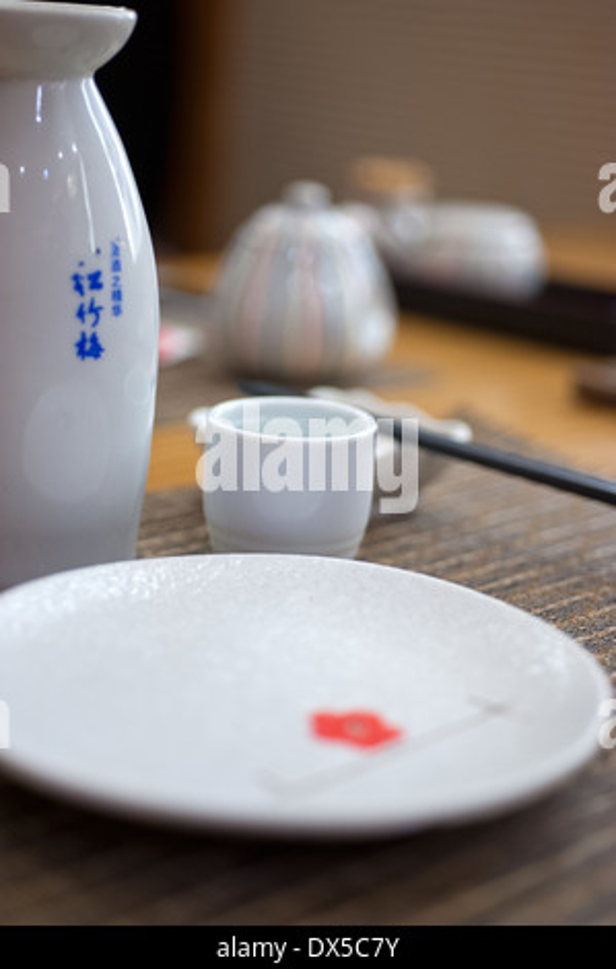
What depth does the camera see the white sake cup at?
52.5 cm

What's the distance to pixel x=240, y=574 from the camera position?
48.2 cm

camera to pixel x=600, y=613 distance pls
51.9 cm

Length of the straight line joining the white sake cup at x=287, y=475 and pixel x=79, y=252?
8.9 cm

